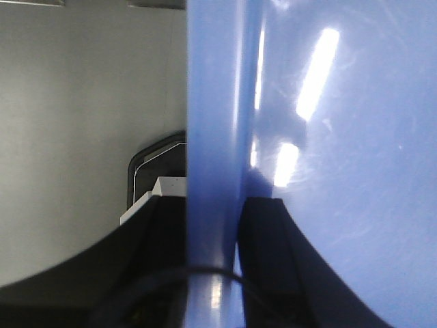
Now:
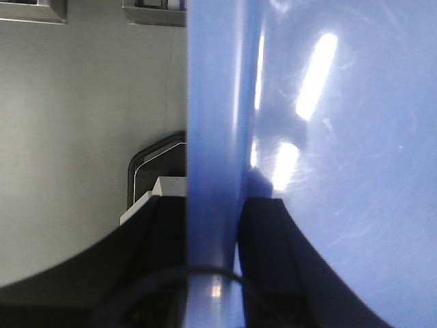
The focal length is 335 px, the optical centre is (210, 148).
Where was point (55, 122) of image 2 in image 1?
[54, 122]
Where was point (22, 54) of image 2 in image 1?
[20, 53]
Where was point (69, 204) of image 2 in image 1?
[68, 204]
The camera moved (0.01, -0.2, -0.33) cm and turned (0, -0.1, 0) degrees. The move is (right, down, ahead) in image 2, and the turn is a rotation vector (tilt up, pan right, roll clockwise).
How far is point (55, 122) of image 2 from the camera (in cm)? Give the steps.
In image 1: (54, 122)
Lens distortion: small
Corrected for the turn = (54, 122) rotated by (0, 0.1, 0) degrees = (55, 122)
Parallax in x = 55 - 55 = 0 px, too small to triangulate
Estimated depth ~ 89.6 cm
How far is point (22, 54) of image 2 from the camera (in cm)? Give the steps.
In image 1: (20, 53)
Lens distortion: small
Corrected for the turn = (20, 53) rotated by (0, 0.1, 0) degrees = (21, 53)
Parallax in x = 21 - 22 = -1 px, too small to triangulate
Estimated depth ~ 98.8 cm
